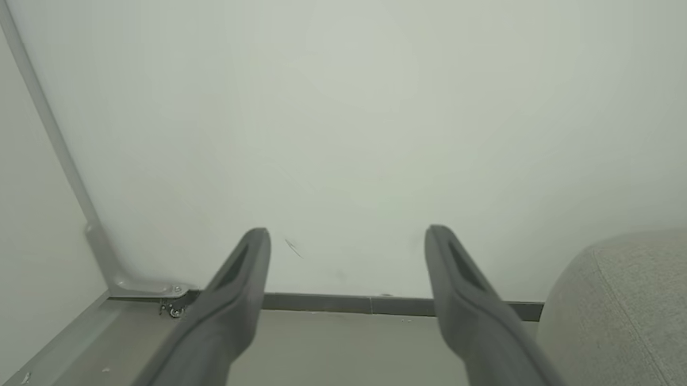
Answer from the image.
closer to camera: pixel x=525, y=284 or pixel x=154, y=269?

I'd say pixel x=525, y=284.

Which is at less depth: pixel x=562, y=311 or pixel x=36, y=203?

Looks like pixel x=562, y=311.

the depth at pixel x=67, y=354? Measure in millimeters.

It's 811mm away.

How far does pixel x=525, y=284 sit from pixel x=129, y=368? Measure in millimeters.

It comes to 850mm.

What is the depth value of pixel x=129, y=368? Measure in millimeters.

I'd estimate 787mm.

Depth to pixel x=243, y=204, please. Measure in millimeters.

Looks like 839mm.

